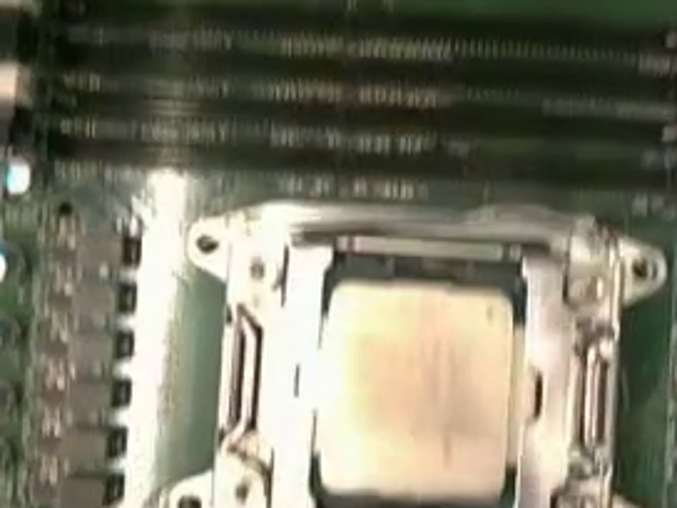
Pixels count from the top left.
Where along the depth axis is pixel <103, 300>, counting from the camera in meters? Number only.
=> 0.213
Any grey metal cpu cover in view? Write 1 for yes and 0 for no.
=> 1
